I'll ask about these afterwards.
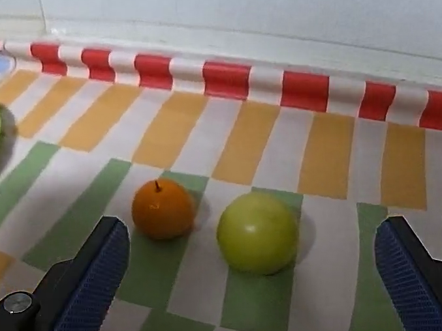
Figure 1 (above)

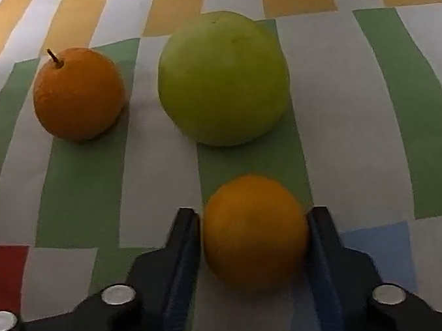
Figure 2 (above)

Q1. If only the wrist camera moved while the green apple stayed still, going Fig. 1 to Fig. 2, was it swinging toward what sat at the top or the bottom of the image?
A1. The bottom.

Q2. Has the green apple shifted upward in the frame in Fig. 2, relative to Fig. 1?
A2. Yes.

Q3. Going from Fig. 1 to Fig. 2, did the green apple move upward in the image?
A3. Yes.

